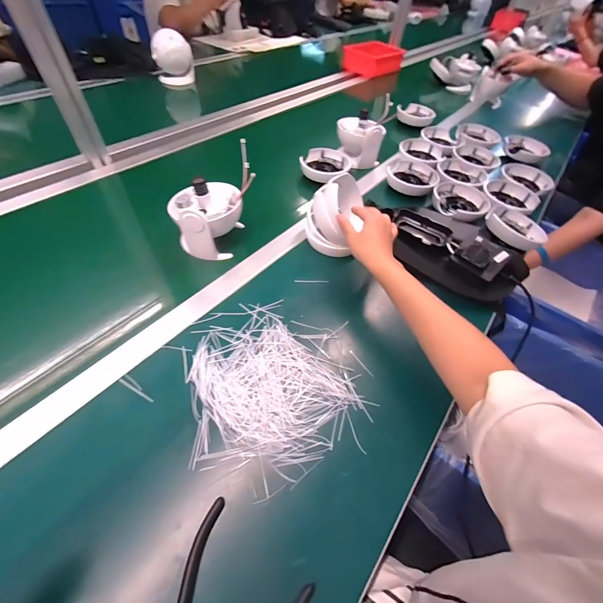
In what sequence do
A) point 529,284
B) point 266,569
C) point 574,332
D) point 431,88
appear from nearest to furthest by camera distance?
point 266,569 → point 574,332 → point 529,284 → point 431,88

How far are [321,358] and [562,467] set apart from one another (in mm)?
261

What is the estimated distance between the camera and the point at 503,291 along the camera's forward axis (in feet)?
1.697

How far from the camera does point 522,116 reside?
1542mm

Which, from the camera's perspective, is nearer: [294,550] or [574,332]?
[294,550]

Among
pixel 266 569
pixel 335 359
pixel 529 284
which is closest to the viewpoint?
pixel 266 569

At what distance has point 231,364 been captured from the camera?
0.385m

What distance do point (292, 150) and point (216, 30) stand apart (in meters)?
0.808

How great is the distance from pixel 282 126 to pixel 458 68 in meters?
0.758

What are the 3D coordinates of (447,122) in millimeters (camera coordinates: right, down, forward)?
(573, -704, 1132)

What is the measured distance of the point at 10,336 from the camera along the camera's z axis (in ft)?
2.303

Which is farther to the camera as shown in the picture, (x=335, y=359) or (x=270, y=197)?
(x=270, y=197)

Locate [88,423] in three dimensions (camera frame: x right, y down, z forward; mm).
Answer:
(-242, 138, 328)

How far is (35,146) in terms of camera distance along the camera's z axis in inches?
40.15

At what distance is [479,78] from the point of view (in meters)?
1.148

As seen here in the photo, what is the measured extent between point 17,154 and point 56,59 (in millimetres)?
749

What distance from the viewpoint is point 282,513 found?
0.311 m

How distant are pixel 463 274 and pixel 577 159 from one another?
1.205 meters

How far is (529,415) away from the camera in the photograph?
229mm

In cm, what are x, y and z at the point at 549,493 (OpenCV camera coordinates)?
(16.4, 12.7, 19.0)

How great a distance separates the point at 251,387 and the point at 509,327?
65.8cm

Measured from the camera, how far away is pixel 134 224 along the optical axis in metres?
0.982

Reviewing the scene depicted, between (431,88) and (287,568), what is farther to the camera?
(431,88)
